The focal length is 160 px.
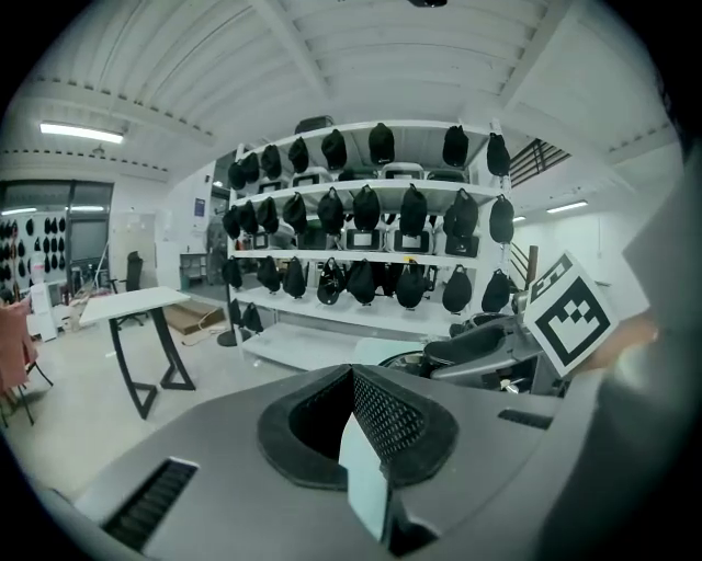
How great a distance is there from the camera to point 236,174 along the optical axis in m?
1.003

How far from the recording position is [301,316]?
6.054ft

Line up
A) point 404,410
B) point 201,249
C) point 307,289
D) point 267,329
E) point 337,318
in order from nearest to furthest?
point 404,410, point 337,318, point 307,289, point 267,329, point 201,249

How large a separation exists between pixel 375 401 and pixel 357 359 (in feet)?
1.689

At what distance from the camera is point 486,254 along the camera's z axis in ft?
3.233

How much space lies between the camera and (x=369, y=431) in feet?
0.247

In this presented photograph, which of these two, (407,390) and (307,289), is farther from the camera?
(307,289)

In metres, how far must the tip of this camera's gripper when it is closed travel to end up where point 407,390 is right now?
0.048

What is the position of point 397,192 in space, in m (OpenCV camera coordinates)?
(0.293, -0.541, 0.899)

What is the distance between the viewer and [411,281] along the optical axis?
2.702 feet

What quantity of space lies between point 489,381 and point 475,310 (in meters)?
1.292

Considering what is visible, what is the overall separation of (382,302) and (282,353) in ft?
3.106

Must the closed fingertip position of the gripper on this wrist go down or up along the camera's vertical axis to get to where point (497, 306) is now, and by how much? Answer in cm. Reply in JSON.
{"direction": "down", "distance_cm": 7.6}

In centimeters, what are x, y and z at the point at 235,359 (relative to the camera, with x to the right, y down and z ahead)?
(-111.1, 76.2, 136.0)

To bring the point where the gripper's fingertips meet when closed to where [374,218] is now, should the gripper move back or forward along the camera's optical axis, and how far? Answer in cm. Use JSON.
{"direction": "forward", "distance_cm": 75.1}

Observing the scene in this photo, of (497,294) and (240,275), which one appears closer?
(497,294)

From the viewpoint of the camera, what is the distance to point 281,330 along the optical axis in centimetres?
171.0

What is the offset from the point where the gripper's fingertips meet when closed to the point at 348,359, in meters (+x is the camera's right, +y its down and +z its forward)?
(-0.010, 0.590, 1.193)

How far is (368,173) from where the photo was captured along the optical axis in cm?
106.3

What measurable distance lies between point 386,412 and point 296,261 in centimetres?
103.9

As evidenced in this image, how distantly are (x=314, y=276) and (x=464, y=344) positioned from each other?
218.8 cm

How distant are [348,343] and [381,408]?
61.80 inches

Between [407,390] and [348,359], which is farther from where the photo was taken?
[348,359]

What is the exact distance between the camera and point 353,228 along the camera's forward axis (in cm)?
112.9

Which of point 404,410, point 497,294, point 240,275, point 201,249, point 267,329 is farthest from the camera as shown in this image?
point 201,249

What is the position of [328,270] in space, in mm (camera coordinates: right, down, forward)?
(-121, -76, 1000)

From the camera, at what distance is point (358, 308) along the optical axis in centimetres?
115.0
